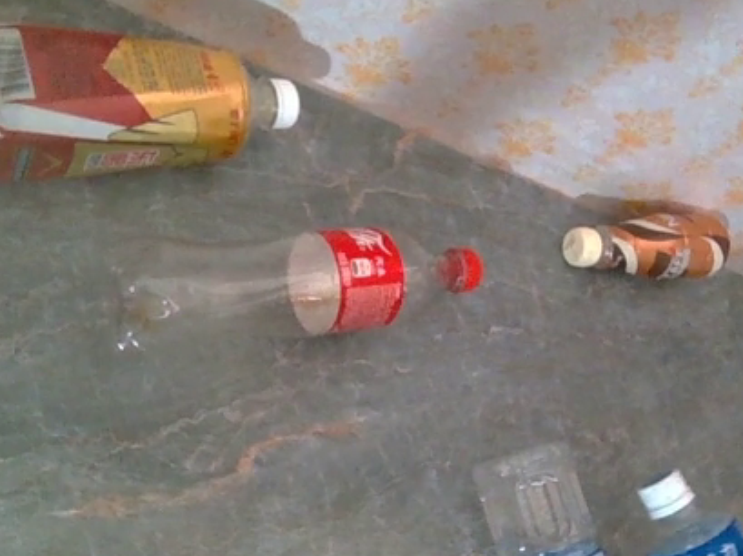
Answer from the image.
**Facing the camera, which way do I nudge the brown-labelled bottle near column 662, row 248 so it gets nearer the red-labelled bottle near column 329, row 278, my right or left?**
right

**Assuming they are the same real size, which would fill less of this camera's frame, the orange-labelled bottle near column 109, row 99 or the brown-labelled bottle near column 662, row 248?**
the brown-labelled bottle

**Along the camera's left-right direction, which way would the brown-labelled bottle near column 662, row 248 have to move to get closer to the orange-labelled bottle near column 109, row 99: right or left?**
left

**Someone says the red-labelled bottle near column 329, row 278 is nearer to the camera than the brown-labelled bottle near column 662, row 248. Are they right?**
yes

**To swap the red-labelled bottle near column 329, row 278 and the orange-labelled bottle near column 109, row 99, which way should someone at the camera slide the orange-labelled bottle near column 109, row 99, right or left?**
right

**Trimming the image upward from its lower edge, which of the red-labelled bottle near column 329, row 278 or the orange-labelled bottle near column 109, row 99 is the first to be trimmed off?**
the red-labelled bottle

